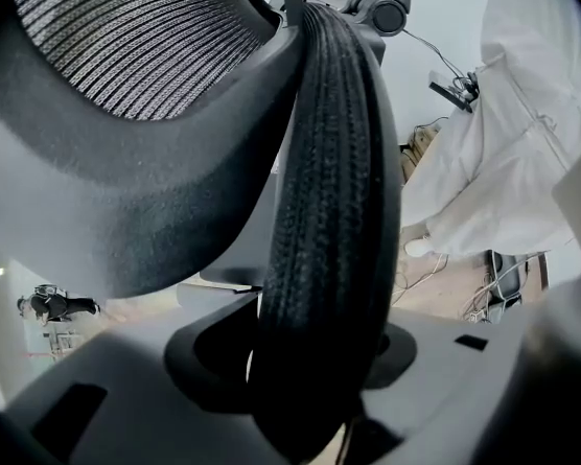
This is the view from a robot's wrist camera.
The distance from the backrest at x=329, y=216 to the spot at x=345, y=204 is 7 millimetres.
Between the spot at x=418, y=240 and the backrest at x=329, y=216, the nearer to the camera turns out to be the backrest at x=329, y=216.
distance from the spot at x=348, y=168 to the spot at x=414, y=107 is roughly 1040 millimetres
